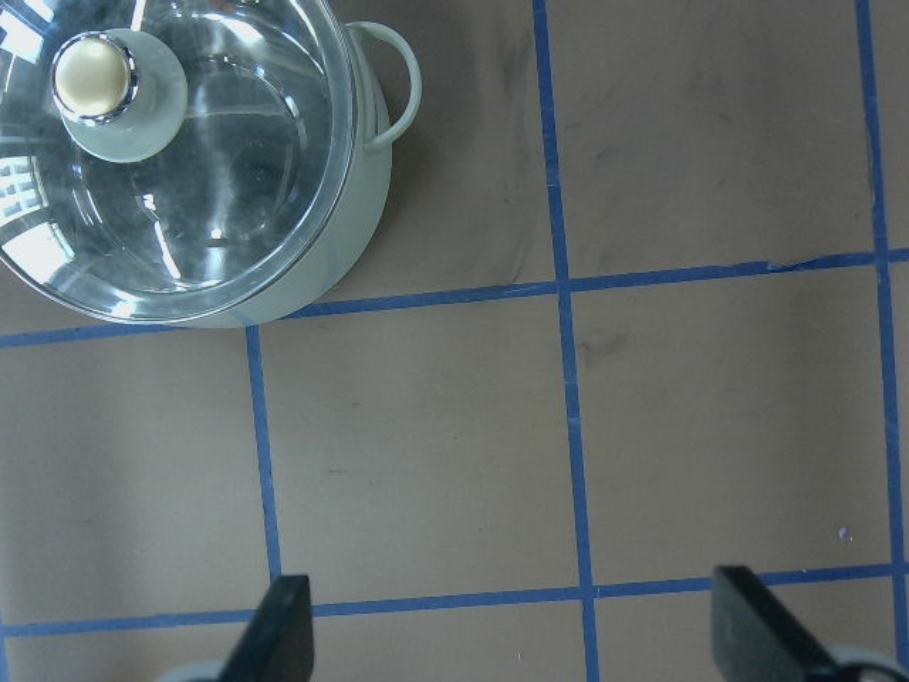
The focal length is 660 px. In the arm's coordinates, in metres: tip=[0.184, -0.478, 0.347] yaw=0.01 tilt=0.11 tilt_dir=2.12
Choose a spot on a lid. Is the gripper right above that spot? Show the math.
Lid: pixel (121, 183)
Spot straight below the gripper: (501, 417)
Error right in the picture ~ -0.255 m
Error up in the picture ~ 0.169 m
Picture right, in the arm's axes = (cos(yaw), sin(yaw)) = (cos(0.01), sin(0.01)) = (1.000, 0.010)
Picture up, in the arm's axes = (-sin(yaw), cos(yaw)) = (-0.010, 1.000)
Move = error right * picture right + error up * picture up = -0.255 * (1.000, 0.010) + 0.169 * (-0.010, 1.000) = (-0.257, 0.166) m
Goal = tip + move = (0.184, -0.478) + (-0.257, 0.166) = (-0.073, -0.312) m
Length of the move = sqrt((-0.257)**2 + 0.166**2) = 0.306 m
Lined up (within 0.02 m)? 0.306 >= 0.02, so no
